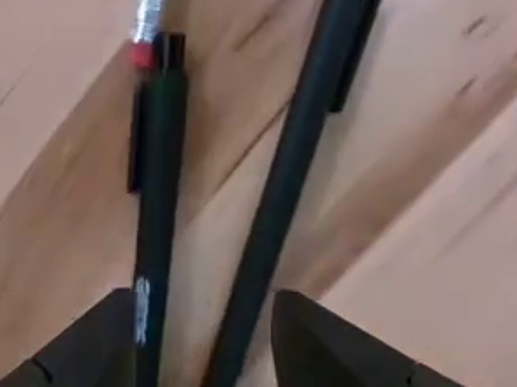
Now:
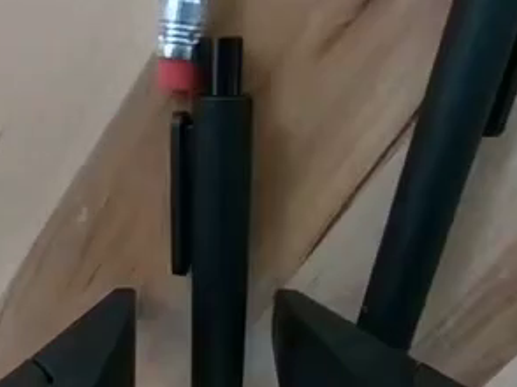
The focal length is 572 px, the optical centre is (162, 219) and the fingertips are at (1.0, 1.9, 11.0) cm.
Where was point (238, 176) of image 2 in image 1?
[176, 124]
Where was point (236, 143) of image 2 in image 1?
[177, 102]
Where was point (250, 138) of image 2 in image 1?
[186, 105]
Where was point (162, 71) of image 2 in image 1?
[131, 52]
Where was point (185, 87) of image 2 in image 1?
[145, 65]
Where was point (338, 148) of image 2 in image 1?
[243, 114]
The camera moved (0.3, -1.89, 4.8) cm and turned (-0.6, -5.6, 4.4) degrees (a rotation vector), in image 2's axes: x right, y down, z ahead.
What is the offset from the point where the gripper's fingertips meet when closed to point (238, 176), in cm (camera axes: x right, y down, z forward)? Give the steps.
Match in image 1: (176, 124)
Lens distortion: small
With the camera's turn undone = (176, 124) rotated by (0.6, 5.6, -4.4) degrees = (225, 114)
Parallax in y = 114 - 176 = -62 px
Pixels from centre = 114 - 219 = -105 px
Depth = (focal length · move down - pixels from centre · move ahead) / parallax = (572 · (-1.89) - (-105) · 4.8) / (-62) = (-1081.08 - (-504)) / (-62) = -577.08 / (-62) = 9.3 cm
Right of the camera = (x - centre x) · depth / focal length = (238 - 162) · 9.3 / 572 = 1.2 cm
Down from the camera = (y - centre y) · depth / focal length = (176 - 219) · 9.3 / 572 = -0.7 cm
From the fingertips = (right, down, depth) - fingertips = (1.2, -0.7, 9.3) - (1.0, 1.9, 11.0) = (0.2, -2.6, -1.7) cm
Would closing now pinch that exact spot? no
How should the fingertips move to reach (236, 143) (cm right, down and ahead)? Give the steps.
Match in image 1: (177, 102)
Lens distortion: small
With the camera's turn undone = (177, 102) rotated by (0.6, 5.6, -4.4) degrees = (224, 92)
Parallax in y = 92 - 143 = -51 px
Pixels from centre = 92 - 219 = -127 px
Depth = (focal length · move down - pixels from centre · move ahead) / parallax = (572 · (-1.89) - (-127) · 4.8) / (-51) = (-1081.08 - (-609.6)) / (-51) = -471.48 / (-51) = 9.2 cm
Right of the camera = (x - centre x) · depth / focal length = (236 - 162) · 9.2 / 572 = 1.2 cm
Down from the camera = (y - centre y) · depth / focal length = (143 - 219) · 9.2 / 572 = -1.2 cm
From the fingertips = (right, down, depth) - fingertips = (1.2, -1.2, 9.2) - (1.0, 1.9, 11.0) = (0.2, -3.1, -1.8) cm
Would closing now pinch that exact spot? no
